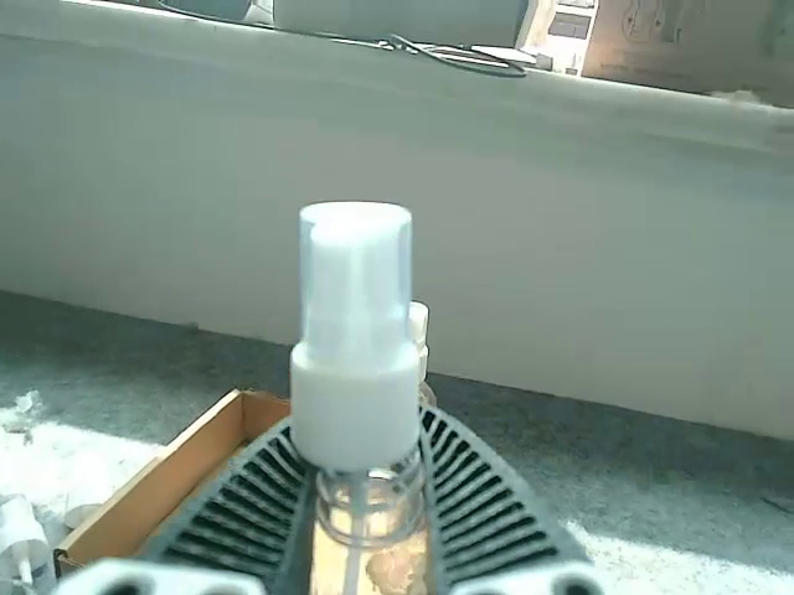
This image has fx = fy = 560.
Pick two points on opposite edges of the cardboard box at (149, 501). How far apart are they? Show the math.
Real size ≈ 15.3 cm
Endpoints: (74, 570), (267, 394)
Apparent size = √((267 − 74)² + (570 − 394)²) = 261 px
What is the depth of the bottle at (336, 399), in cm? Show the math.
Real size ≈ 2.0 cm
Endpoints: (291, 401), (416, 396)
Apparent size = √((416 − 291)² + (401 − 396)²) = 125 px
Depth = focal length × real size / apparent size = 560 × 2.0 / 125 = 9.0 cm
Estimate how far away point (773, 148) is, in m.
0.38
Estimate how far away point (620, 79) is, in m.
0.43
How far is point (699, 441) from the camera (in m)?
0.47
